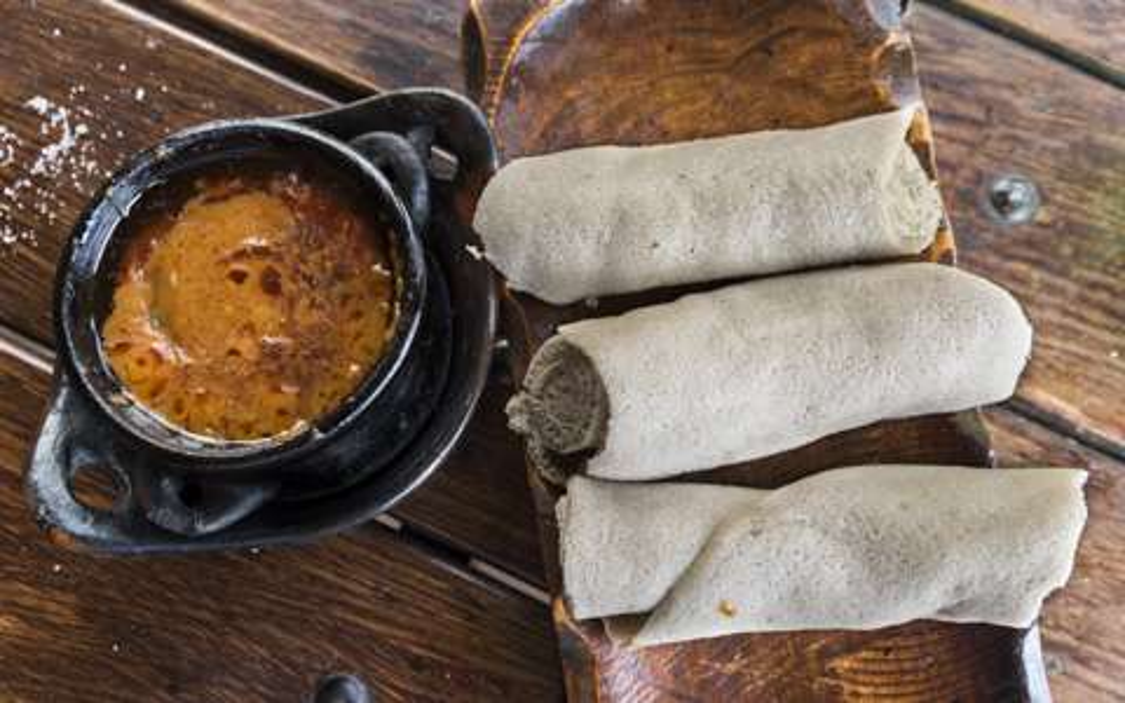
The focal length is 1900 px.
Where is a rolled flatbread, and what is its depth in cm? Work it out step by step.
Position in the image: (821, 551)
Edge pixels: (563, 565), (1079, 533)
Size in the image = sqrt((1079 - 563)**2 + (565 - 533)**2) = 517 px
Real size ~ 16.3 cm
Distance from the camera = focal length * real size / size in the image = 1900 * 16.3 / 517 = 59.9 cm
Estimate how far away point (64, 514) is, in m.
0.59
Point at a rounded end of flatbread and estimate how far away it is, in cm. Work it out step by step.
Position in the image: (561, 408)
Edge pixels: (558, 481), (561, 338)
Size in the image = sqrt((561 - 558)**2 + (481 - 338)**2) = 143 px
Real size ~ 4.6 cm
Distance from the camera = focal length * real size / size in the image = 1900 * 4.6 / 143 = 61.1 cm
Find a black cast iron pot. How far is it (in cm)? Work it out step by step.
Position in the image: (338, 441)
Edge pixels: (71, 540), (493, 146)
Size in the image = sqrt((493 - 71)**2 + (540 - 146)**2) = 577 px
Real size ~ 18.2 cm
Distance from the camera = focal length * real size / size in the image = 1900 * 18.2 / 577 = 59.9 cm
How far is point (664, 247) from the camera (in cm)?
61.5
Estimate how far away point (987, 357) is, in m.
0.61
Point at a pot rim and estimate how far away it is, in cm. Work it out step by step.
Position in the image: (97, 272)
Edge pixels: (64, 357), (406, 212)
Size in the image = sqrt((406 - 64)**2 + (357 - 212)**2) = 371 px
Real size ~ 11.5 cm
Distance from the camera = focal length * real size / size in the image = 1900 * 11.5 / 371 = 58.9 cm
